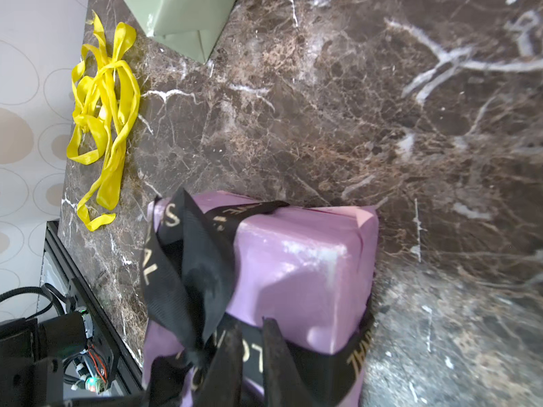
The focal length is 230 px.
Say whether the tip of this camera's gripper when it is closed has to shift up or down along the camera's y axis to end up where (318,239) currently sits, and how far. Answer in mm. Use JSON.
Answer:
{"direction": "up", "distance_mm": 36}

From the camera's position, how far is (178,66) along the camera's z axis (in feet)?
0.85

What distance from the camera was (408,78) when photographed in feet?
0.48

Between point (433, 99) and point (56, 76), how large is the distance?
25.87 inches

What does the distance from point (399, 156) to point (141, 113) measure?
313 millimetres

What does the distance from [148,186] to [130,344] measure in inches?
8.49

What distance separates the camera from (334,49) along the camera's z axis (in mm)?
169

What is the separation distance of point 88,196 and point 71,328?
0.20 meters

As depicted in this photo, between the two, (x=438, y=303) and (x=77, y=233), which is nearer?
(x=438, y=303)

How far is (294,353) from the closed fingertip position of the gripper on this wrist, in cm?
2.0

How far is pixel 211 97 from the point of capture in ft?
0.76

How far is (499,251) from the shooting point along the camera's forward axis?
0.13m

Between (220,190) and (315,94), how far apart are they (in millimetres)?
117

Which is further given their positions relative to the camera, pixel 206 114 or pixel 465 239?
pixel 206 114

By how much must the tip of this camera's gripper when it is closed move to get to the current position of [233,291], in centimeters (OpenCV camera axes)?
(-1.0, -1.2, 1.0)

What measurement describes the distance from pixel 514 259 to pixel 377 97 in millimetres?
108

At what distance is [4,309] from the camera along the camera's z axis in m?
0.50

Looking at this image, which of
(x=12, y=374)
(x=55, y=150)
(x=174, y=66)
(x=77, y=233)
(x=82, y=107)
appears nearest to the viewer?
(x=12, y=374)

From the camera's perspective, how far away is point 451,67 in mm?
137

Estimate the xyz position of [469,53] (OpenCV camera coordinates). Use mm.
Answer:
(106, -76, 133)

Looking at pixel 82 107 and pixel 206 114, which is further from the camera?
pixel 82 107

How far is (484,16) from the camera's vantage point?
0.13m

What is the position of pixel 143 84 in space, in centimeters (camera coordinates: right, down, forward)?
(-17.8, -15.2, 29.8)

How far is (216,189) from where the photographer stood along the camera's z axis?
0.742ft

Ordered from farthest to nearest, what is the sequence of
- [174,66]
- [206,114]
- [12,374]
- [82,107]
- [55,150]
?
[55,150]
[82,107]
[174,66]
[206,114]
[12,374]

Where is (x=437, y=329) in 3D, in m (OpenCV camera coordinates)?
(0.094, 0.067, 0.139)

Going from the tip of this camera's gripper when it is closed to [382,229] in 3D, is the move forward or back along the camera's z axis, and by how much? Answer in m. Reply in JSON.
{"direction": "forward", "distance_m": 0.058}
